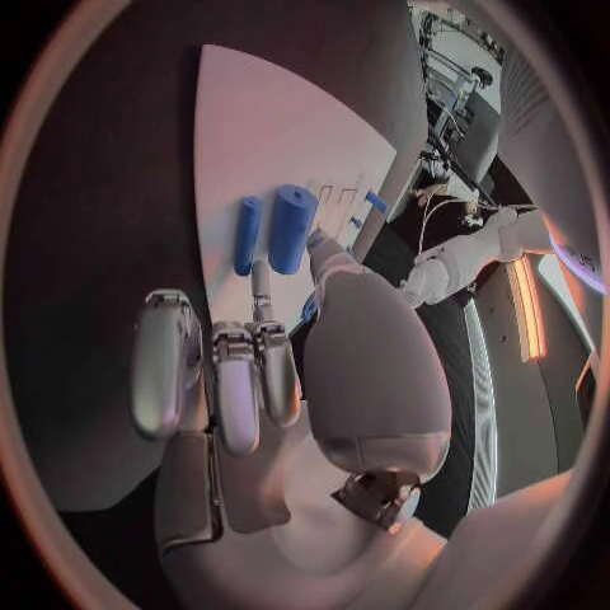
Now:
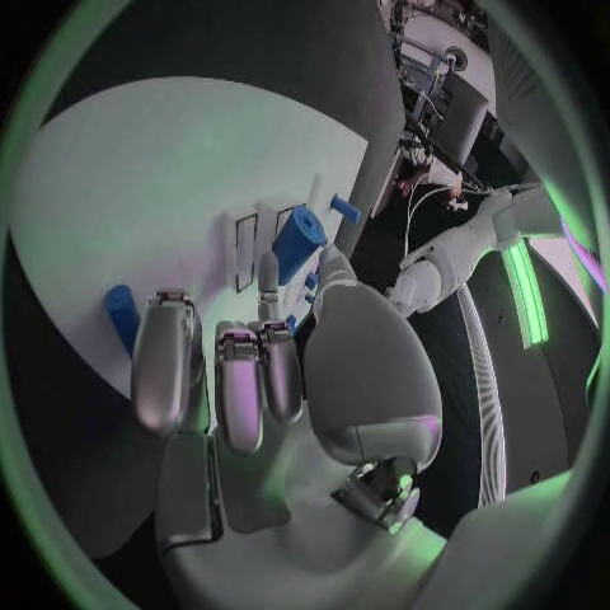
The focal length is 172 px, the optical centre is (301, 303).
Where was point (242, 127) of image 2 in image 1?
[331, 127]
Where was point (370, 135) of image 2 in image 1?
[397, 143]
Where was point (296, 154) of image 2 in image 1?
[353, 153]
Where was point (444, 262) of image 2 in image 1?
[452, 263]
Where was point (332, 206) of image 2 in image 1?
[366, 198]
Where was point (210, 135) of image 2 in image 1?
[317, 126]
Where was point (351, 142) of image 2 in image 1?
[384, 150]
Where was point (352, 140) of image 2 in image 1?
[386, 148]
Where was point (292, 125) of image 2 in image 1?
[354, 132]
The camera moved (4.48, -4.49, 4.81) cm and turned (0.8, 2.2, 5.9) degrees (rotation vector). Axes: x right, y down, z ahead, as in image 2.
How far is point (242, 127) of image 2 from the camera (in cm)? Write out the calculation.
Same point in image 1: (331, 127)
Lens distortion: too large to triangulate
Estimated depth ≈ 7.8 cm
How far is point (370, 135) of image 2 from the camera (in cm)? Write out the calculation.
Same point in image 1: (397, 143)
Lens distortion: too large to triangulate
Estimated depth ≈ 23.9 cm
